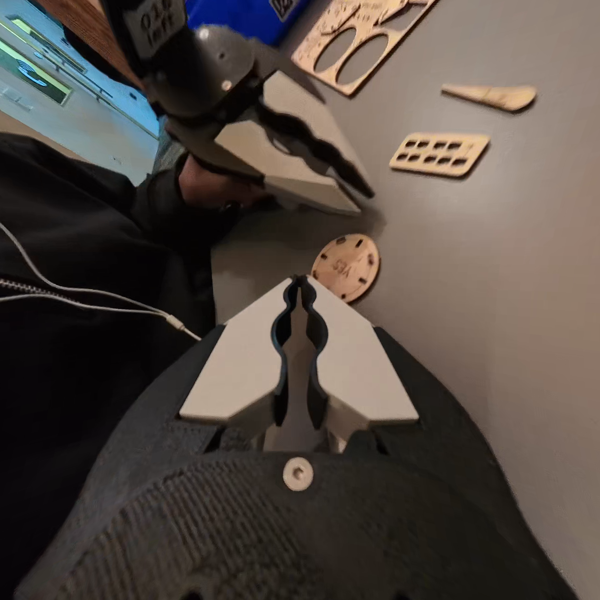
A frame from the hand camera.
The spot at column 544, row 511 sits 0.089 m from the camera.
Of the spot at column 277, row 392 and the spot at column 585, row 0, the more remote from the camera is the spot at column 585, row 0.
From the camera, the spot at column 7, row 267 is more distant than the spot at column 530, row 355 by 0.067 m.
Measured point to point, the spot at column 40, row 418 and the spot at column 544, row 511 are 0.257 m apart.
